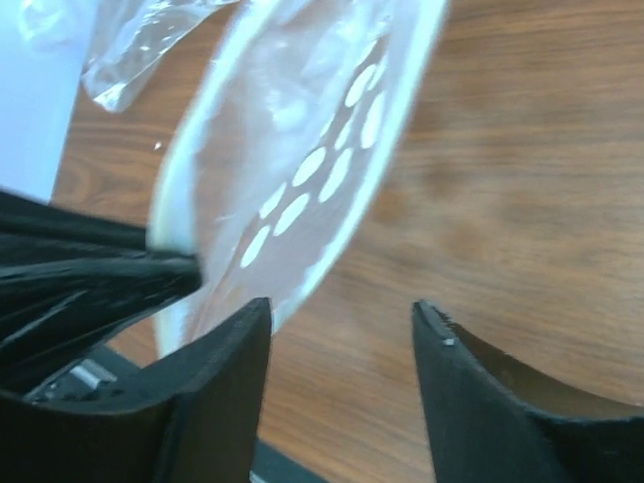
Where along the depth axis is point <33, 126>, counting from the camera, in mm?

618 millimetres.

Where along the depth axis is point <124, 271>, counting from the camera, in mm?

130 millimetres.

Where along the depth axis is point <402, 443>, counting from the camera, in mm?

277 millimetres.

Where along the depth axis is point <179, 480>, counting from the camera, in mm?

67 millimetres.

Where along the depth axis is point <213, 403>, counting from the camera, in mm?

83 millimetres.

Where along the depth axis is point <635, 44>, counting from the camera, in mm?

235 millimetres.

